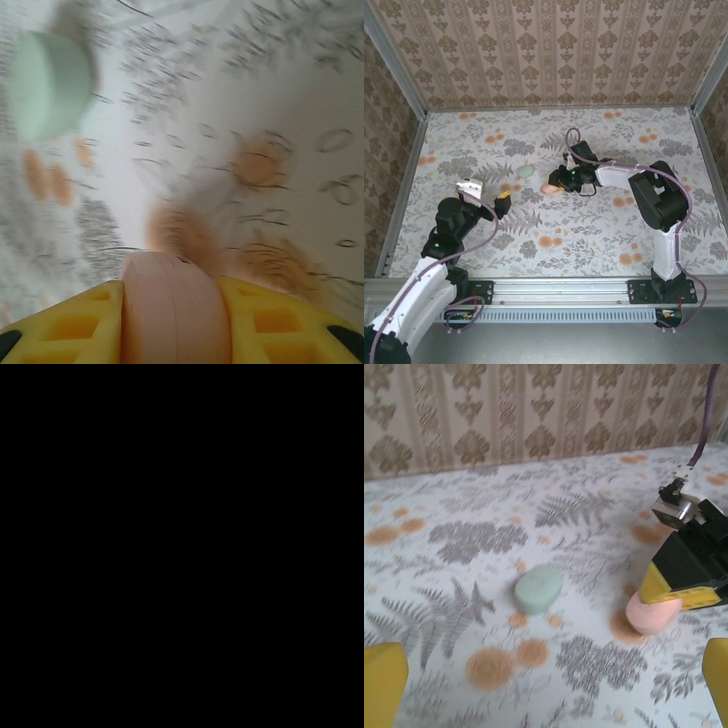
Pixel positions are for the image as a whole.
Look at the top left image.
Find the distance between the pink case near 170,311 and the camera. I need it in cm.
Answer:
7 centimeters.
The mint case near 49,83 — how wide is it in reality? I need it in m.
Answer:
0.04 meters.
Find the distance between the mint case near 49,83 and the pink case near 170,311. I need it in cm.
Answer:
10 centimeters.
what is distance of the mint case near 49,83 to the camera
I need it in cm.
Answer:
12 centimeters.
